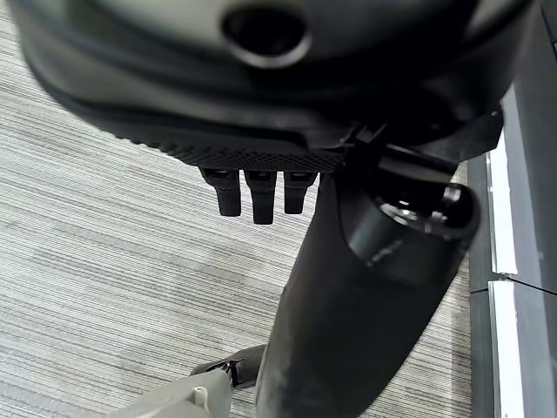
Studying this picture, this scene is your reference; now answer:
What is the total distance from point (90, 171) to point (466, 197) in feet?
2.584

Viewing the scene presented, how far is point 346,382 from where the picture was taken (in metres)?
0.102

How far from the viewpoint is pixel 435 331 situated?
663mm

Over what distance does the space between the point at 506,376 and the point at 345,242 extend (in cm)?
66.5

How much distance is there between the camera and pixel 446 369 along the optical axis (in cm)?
63.4

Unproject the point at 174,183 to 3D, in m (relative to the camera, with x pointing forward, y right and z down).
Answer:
(0.672, -0.297, -0.088)

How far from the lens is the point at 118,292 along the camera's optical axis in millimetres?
545

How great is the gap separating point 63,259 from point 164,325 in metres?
0.253

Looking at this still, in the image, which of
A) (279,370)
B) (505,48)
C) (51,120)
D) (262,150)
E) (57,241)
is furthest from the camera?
(51,120)

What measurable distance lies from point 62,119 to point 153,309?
1.812 feet

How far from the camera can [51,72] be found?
0.050m

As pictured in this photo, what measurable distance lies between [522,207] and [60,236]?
1063 mm

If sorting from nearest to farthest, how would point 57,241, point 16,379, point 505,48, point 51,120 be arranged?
point 505,48 → point 16,379 → point 57,241 → point 51,120

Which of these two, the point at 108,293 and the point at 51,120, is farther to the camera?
the point at 51,120

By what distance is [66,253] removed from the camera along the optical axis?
1.842 feet

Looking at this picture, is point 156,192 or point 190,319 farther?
point 156,192

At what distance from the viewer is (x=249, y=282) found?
0.617 m

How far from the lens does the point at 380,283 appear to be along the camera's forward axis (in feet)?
0.265

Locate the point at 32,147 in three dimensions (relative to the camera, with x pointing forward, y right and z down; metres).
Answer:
(0.639, -0.627, -0.170)

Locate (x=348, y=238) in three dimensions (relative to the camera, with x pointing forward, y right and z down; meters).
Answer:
(0.081, 0.017, 0.006)

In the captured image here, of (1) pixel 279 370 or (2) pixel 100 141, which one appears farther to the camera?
(2) pixel 100 141

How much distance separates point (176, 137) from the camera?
0.067 metres

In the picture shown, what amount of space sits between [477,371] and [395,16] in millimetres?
815
